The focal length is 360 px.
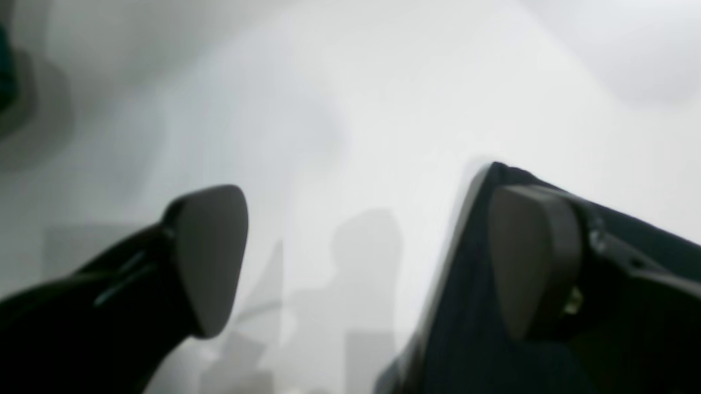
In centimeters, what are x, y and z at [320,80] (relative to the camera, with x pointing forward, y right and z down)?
(18.7, -1.5, -5.9)

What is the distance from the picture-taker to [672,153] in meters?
0.194

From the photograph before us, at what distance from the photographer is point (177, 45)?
0.596 feet

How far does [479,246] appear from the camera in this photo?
0.178 m

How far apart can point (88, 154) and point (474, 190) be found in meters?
0.186

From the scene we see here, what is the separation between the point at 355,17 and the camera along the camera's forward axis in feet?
0.625

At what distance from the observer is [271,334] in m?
0.170

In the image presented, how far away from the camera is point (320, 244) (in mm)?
176

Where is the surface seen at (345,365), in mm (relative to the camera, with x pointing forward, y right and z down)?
(170, -2, 82)

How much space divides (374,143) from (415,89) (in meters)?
0.036

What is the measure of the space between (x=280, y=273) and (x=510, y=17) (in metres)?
0.182

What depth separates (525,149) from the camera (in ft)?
0.617

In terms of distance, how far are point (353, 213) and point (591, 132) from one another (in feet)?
0.458

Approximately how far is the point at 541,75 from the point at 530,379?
162 mm

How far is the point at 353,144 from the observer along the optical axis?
184 mm

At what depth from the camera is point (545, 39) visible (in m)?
0.195

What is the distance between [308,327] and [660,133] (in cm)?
22.3

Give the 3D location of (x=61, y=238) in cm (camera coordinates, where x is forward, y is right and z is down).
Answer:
(16.9, -13.0, 1.9)
